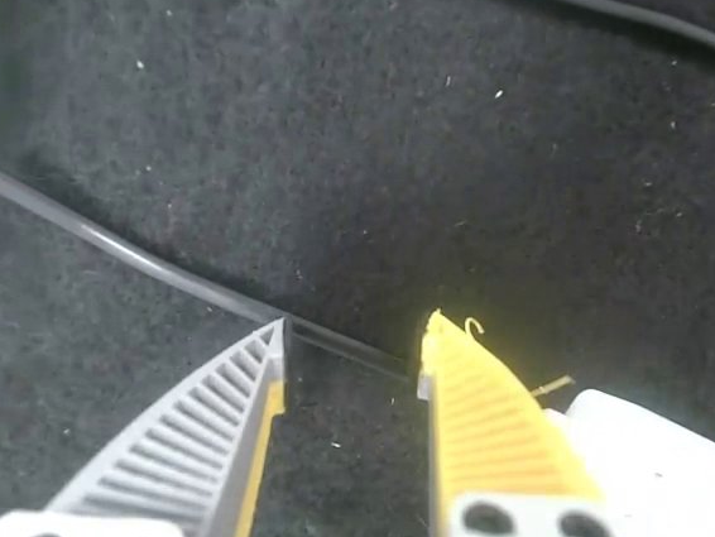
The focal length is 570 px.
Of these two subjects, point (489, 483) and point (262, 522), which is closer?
point (489, 483)

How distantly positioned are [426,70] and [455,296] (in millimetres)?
52

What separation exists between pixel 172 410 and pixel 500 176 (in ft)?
0.275

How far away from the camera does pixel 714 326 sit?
14.4cm

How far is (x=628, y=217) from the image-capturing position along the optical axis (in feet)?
0.440

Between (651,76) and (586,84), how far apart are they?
0.014 metres

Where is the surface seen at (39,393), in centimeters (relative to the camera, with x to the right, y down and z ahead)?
(-7.4, 2.9, 13.5)

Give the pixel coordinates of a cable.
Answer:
[124,247]

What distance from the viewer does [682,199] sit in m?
0.134

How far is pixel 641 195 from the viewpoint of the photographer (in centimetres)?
13.3

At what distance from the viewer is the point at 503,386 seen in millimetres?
97

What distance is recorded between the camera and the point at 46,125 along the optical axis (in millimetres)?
119

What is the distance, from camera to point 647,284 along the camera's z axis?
13.9 cm

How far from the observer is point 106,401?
13.7cm

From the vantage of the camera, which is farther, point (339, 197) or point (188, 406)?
point (339, 197)

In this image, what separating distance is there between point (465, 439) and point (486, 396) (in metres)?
0.010

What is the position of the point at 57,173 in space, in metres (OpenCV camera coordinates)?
(-0.064, -0.020, 0.122)
